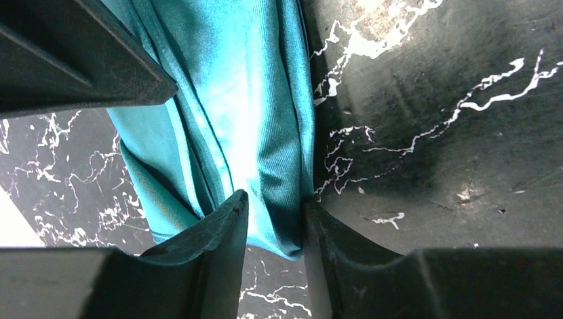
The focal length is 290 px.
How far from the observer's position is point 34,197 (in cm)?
39.7

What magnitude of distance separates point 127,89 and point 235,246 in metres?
0.08

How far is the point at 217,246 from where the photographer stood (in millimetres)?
83

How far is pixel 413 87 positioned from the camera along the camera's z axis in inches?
4.47

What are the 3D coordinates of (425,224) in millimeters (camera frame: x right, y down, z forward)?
(66, 30, 134)

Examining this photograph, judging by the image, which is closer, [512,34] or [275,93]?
[512,34]

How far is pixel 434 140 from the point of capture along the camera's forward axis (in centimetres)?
11.8

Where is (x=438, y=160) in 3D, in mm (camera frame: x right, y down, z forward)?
(64, 0, 120)

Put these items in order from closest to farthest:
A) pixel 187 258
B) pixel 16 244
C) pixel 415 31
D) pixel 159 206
pixel 187 258, pixel 415 31, pixel 159 206, pixel 16 244

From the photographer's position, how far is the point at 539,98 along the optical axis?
97 mm

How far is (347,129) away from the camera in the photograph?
13.4 centimetres

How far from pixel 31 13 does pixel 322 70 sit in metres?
0.10

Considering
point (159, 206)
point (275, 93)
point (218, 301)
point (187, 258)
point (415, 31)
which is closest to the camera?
point (187, 258)

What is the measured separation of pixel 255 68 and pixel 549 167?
0.377 feet

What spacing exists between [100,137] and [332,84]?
210 mm

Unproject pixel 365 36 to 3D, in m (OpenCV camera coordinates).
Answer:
(0.033, -0.048, 0.114)

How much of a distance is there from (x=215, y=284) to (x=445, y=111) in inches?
3.99

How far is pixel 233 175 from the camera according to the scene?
0.558ft

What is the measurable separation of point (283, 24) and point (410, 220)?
0.342ft

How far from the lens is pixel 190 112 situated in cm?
16.6

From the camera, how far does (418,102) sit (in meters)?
0.12

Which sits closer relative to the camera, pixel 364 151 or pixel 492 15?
pixel 492 15

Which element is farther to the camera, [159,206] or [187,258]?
[159,206]
